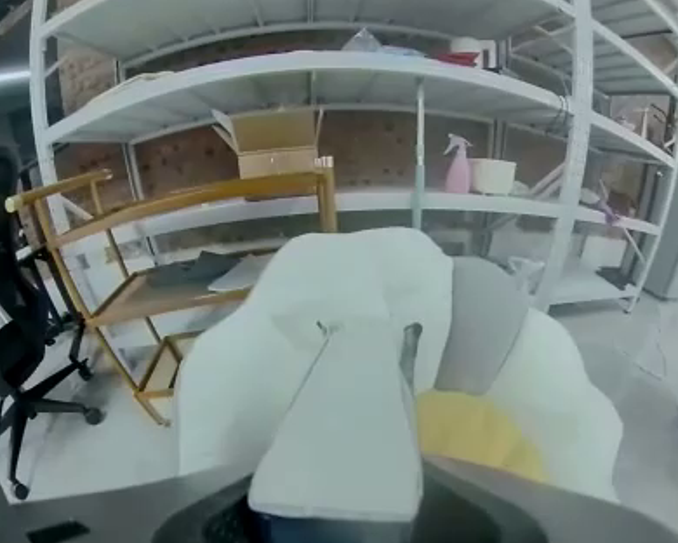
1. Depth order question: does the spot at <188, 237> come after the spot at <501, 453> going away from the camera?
yes
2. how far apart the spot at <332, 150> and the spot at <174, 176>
About 0.87 m.
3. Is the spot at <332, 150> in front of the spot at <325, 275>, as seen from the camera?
no
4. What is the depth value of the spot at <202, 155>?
That's 1.33 m.
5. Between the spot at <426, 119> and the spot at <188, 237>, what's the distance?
~1.49 m
